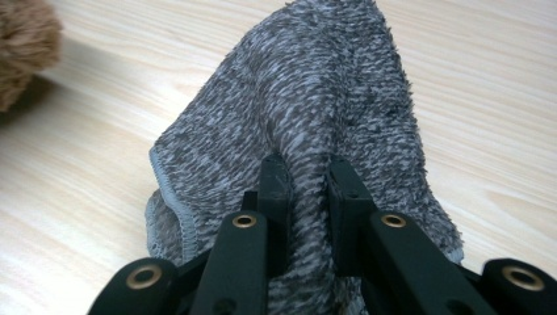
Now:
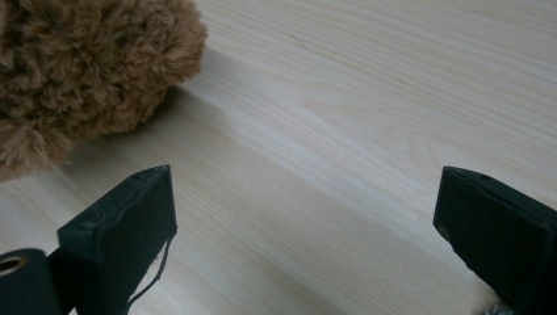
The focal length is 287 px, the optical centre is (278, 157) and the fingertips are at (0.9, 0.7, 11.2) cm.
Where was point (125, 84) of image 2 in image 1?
out of view
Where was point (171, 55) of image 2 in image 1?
[14, 41]
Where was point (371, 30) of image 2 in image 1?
[240, 22]
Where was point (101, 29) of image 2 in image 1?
out of view
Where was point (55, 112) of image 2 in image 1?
out of view
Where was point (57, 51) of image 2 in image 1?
out of view
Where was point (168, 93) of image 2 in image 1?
[34, 84]
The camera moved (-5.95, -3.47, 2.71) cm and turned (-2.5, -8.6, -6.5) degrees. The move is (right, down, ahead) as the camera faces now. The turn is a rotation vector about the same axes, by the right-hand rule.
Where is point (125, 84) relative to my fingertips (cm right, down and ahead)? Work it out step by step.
Same point in image 1: out of view, so can't triangulate
Estimated depth ~ 15.1 cm
Right of the camera = (x - centre x) * depth / focal length = (125 - 278) * 15.1 / 287 = -8.0 cm
Down from the camera = (y - centre y) * depth / focal length = (84 - 157) * 15.1 / 287 = -3.8 cm
Offset = (right, down, depth) - fingertips = (-8.0, -3.8, 15.1) - (0.9, 0.7, 11.2) = (-8.9, -4.5, 3.9) cm
Between the fingers? no
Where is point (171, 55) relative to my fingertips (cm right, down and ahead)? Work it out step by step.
Same point in image 1: (14, 41)
Lens distortion: small
Without the rotation = (14, 41) rotated by (2.5, 8.6, 6.5) degrees = (94, 16)
Parallax in x = 94 - 171 = -77 px
Pixels from centre = 94 - 278 = -184 px
Depth = (focal length * move right - pixels from centre * move ahead) / parallax = (287 * (-5.95) - (-184) * 2.71) / (-77) = (-1707.65 - (-498.64)) / (-77) = -1209.01 / (-77) = 15.7 cm
Right of the camera = (x - centre x) * depth / focal length = (171 - 278) * 15.7 / 287 = -5.9 cm
Down from the camera = (y - centre y) * depth / focal length = (55 - 157) * 15.7 / 287 = -5.6 cm
Offset = (right, down, depth) - fingertips = (-5.9, -5.6, 15.7) - (0.9, 0.7, 11.2) = (-6.8, -6.3, 4.5) cm
Between the fingers? no
